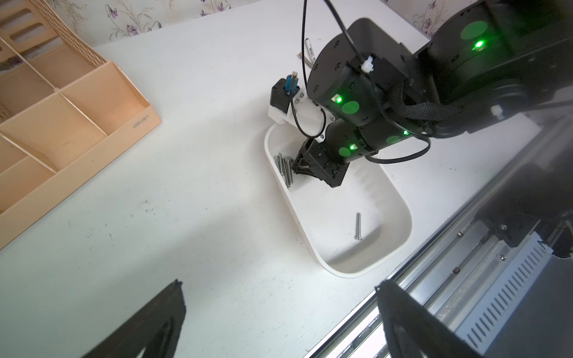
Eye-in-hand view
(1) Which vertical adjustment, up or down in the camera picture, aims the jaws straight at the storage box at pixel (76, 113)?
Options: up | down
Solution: up
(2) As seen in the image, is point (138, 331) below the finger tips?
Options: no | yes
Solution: yes
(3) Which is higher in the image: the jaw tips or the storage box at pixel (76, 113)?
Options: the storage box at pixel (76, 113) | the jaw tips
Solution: the storage box at pixel (76, 113)
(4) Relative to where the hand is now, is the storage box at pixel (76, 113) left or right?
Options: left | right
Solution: left
